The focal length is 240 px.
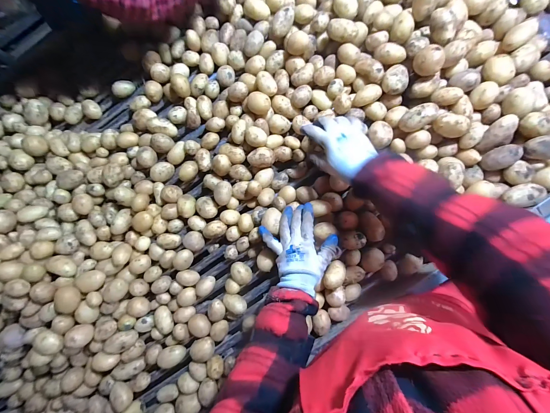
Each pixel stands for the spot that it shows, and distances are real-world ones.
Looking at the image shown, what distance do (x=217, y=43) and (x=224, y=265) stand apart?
1.707ft

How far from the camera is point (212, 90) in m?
0.57

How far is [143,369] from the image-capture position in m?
0.58

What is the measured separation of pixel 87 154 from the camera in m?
0.61

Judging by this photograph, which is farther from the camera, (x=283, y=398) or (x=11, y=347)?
(x=11, y=347)

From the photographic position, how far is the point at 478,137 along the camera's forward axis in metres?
0.46

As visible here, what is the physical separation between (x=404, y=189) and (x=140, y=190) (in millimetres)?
554

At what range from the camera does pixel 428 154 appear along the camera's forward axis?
0.51 m

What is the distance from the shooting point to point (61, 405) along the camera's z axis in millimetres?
575

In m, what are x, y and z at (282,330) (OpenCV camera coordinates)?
(0.013, 0.200, 0.394)

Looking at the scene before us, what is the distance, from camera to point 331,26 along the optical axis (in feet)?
1.65

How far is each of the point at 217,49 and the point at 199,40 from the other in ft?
0.18

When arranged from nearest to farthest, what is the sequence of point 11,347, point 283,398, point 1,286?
point 283,398
point 1,286
point 11,347

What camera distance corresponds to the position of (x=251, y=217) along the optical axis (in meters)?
0.54

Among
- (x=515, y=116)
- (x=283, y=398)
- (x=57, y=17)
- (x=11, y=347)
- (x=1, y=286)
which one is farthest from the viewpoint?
(x=57, y=17)

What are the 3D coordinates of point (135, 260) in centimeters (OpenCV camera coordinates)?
(-31.7, 12.4, 55.8)

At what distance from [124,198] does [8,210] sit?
0.23 meters

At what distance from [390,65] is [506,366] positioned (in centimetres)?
52.2

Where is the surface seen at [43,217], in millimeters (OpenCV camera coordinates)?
(-532, 25, 561)

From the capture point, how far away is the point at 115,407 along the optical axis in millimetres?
530

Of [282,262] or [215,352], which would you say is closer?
[282,262]

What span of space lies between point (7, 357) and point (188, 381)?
43.6 cm
